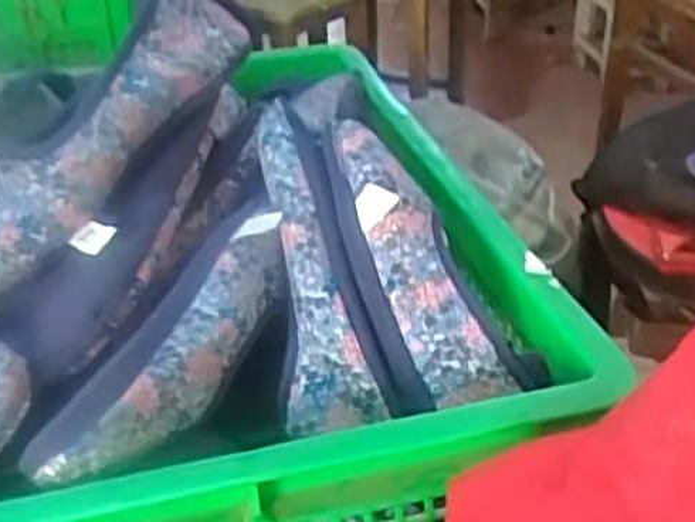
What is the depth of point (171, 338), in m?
0.520
